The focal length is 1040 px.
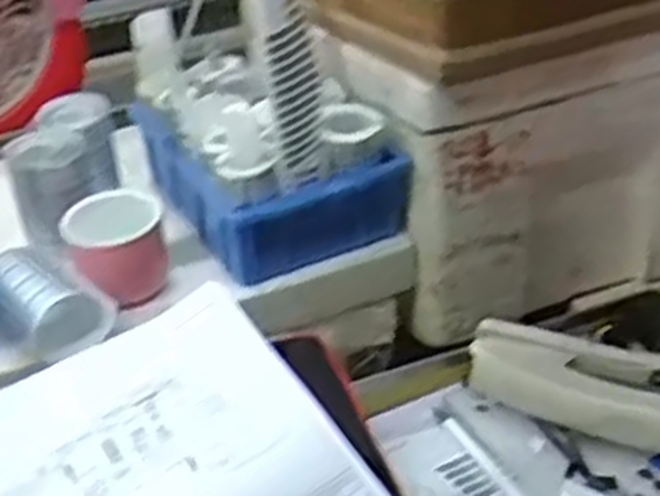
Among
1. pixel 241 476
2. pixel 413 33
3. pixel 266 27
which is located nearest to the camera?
pixel 241 476

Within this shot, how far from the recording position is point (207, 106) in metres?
0.68

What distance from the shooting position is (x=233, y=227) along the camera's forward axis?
2.147ft

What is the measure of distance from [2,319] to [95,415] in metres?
0.11

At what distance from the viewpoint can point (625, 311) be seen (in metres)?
0.65

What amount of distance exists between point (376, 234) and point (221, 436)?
20.7 centimetres

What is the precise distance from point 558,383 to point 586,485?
0.07 meters

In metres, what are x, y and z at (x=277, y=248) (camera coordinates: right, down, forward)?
(-0.035, 0.000, 0.676)

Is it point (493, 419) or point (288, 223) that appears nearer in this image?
point (493, 419)

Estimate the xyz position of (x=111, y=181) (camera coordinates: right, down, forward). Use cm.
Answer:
(-16.1, -4.9, 75.3)

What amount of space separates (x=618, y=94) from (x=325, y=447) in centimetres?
32.4

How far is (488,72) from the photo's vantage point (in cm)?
66.1

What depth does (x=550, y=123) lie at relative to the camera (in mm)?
717

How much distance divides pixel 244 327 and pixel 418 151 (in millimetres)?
166

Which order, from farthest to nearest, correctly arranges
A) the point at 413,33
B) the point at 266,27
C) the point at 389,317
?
the point at 389,317, the point at 413,33, the point at 266,27

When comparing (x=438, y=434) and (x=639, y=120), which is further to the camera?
(x=639, y=120)

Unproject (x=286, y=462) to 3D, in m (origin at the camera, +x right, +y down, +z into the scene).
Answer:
(-0.022, 0.110, 0.532)

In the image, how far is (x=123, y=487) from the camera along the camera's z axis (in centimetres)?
53.0

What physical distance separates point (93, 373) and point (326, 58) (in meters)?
0.30

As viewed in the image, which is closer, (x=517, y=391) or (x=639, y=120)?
(x=517, y=391)

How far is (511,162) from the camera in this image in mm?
696

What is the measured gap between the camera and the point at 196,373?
0.57 metres

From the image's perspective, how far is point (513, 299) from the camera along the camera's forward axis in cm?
73.5
